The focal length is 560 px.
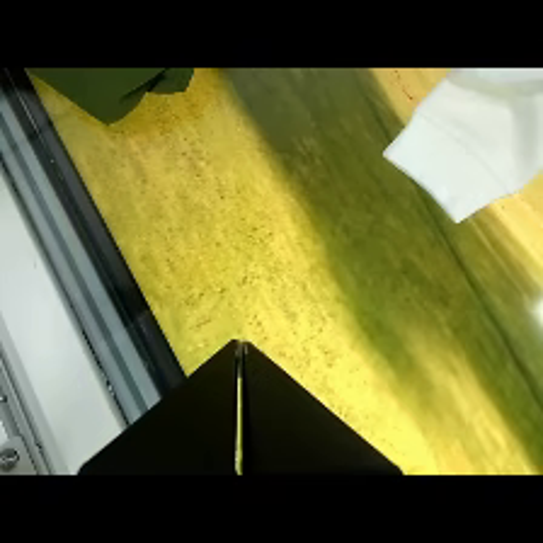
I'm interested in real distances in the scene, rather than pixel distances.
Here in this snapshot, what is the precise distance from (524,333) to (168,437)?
40.6 cm

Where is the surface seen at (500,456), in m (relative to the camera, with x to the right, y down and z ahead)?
(0.200, 0.118, 0.422)

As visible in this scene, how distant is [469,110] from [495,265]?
14.2 cm

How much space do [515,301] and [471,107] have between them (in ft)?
0.58

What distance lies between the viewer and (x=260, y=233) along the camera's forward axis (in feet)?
1.69

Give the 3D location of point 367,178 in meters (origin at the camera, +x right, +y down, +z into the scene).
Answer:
(0.118, -0.110, 0.499)

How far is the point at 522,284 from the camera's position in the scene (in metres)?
0.44

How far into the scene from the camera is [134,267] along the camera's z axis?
1.790 feet

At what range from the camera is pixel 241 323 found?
501 millimetres

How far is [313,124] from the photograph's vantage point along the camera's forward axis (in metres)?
0.53

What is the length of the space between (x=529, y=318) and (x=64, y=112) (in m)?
0.51

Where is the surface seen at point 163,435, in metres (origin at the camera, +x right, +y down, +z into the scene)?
(-0.014, 0.026, 0.108)

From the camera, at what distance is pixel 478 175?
474mm

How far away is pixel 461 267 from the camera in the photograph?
0.46m

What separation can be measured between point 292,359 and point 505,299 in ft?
0.58

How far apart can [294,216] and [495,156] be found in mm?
177

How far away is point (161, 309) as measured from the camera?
527 millimetres

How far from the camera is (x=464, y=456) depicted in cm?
42.8
